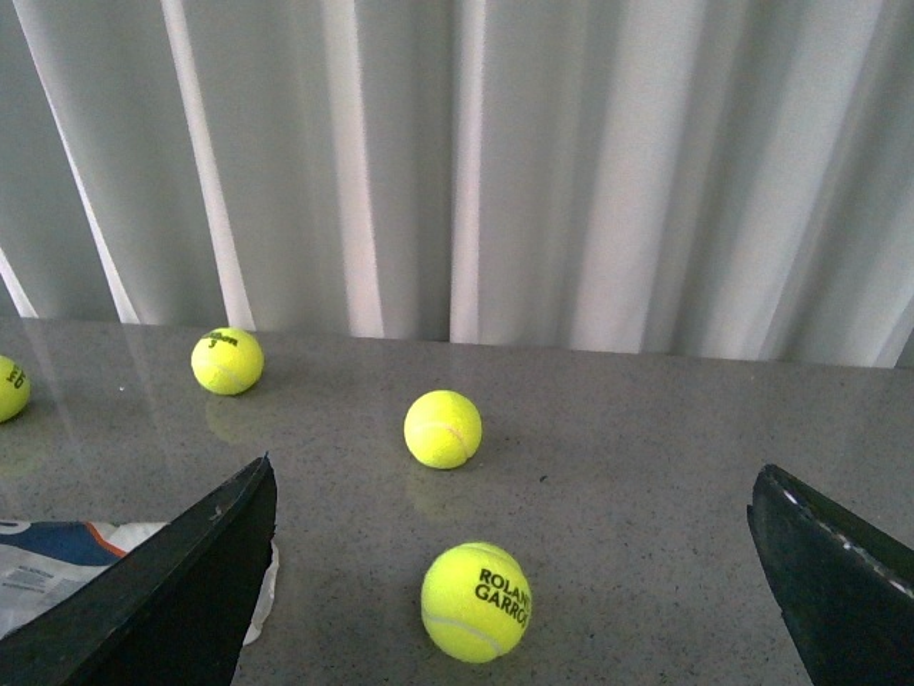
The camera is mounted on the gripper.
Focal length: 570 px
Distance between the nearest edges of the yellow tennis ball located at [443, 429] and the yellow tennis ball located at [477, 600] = 13cm
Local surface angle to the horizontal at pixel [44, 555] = 22°
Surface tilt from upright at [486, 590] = 59°
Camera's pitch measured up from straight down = 61°
